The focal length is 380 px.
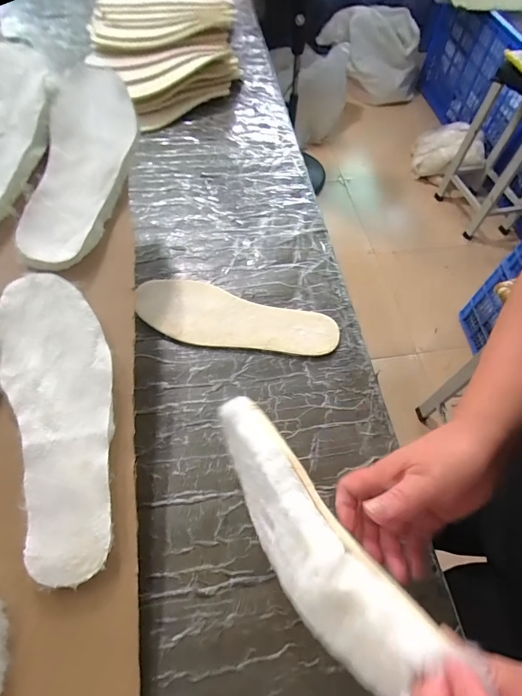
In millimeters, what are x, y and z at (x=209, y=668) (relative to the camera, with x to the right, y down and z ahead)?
(-43, 273, 320)

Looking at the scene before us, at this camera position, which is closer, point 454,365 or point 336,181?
point 454,365

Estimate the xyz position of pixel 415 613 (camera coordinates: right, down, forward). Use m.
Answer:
(0.091, 0.156, 0.222)

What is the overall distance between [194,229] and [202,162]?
0.508ft

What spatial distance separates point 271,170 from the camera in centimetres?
65.6

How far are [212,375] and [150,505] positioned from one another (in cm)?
15.7

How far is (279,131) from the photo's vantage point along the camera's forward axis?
27.66 inches

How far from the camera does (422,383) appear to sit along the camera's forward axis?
1377mm

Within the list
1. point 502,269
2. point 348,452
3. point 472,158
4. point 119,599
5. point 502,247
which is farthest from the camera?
point 472,158

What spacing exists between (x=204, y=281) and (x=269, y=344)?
0.137 m

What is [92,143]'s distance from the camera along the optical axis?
42.9 centimetres

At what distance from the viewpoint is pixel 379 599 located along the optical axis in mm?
231

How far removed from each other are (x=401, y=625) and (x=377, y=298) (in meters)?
1.566

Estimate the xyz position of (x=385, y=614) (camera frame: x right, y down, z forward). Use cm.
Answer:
(7.5, 16.0, 22.6)

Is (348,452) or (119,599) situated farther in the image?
(348,452)

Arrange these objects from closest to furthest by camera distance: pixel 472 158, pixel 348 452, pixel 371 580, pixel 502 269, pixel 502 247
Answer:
pixel 371 580 < pixel 348 452 < pixel 502 269 < pixel 502 247 < pixel 472 158

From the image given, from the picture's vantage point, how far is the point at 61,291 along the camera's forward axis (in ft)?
1.216

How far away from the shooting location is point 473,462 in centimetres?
25.6

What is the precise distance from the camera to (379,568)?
0.242 m

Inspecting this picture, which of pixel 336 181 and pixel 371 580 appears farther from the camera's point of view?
pixel 336 181

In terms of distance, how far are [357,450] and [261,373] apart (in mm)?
142

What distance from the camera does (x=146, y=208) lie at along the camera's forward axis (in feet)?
1.956

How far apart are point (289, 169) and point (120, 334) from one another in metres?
0.449
